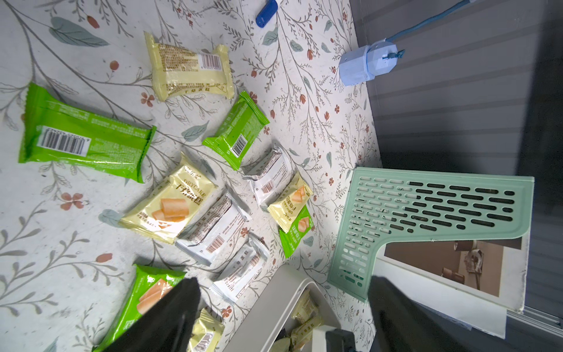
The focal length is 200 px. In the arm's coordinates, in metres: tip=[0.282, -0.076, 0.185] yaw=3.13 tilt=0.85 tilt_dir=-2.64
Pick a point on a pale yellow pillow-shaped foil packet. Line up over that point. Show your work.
Pale yellow pillow-shaped foil packet: at (159, 218)
Spot straight below the gripper: (177, 218)
Offset right in the image: about -0.015 m
Offset up in the image: about 0.004 m
Image right, in the arm's axes = (cos(yaw), sin(yaw)) = (cos(3.13), sin(3.13)) = (-1.000, 0.012)
Image up, in the arm's axes = (-sin(yaw), cos(yaw)) = (-0.012, -1.000)
Move = offset right * image right + offset up * image up = -0.015 * (-1.000, 0.012) + 0.004 * (-0.012, -1.000) = (0.015, -0.004) m
Goal = tip + move = (0.282, -0.076) + (0.015, -0.004) = (0.297, -0.080) m
Length of the move = sqrt(0.015^2 + (-0.004)^2) = 0.016 m
Already lined up (within 0.02 m)? 0.016 < 0.02, so yes
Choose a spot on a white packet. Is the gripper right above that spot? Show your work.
White packet: at (245, 265)
Spot straight below the gripper: (177, 218)
Offset right in the image: about 0.082 m
Offset up in the image: about -0.078 m
Image right, in the arm's axes = (cos(yaw), sin(yaw)) = (cos(3.13), sin(3.13)) = (-1.000, 0.012)
Image up, in the arm's axes = (-sin(yaw), cos(yaw)) = (-0.012, -1.000)
Move = offset right * image right + offset up * image up = 0.082 * (-1.000, 0.012) + (-0.078) * (-0.012, -1.000) = (-0.081, 0.079) m
Goal = tip + move = (0.282, -0.076) + (-0.081, 0.079) = (0.201, 0.003) m
Length of the move = sqrt((-0.081)^2 + 0.079^2) = 0.113 m
Lined up (within 0.02 m)? 0.113 >= 0.02, so no
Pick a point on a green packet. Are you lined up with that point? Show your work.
Green packet: at (245, 121)
Spot straight below the gripper: (177, 218)
Offset right in the image: about 0.087 m
Offset up in the image: about 0.101 m
Image right, in the arm's axes = (cos(yaw), sin(yaw)) = (cos(3.13), sin(3.13)) = (-1.000, 0.012)
Image up, in the arm's axes = (-sin(yaw), cos(yaw)) = (-0.012, -1.000)
Move = offset right * image right + offset up * image up = 0.087 * (-1.000, 0.012) + 0.101 * (-0.012, -1.000) = (-0.088, -0.100) m
Goal = tip + move = (0.282, -0.076) + (-0.088, -0.100) = (0.194, -0.176) m
Length of the move = sqrt((-0.088)^2 + (-0.100)^2) = 0.133 m
Lined up (within 0.02 m)? 0.133 >= 0.02, so no
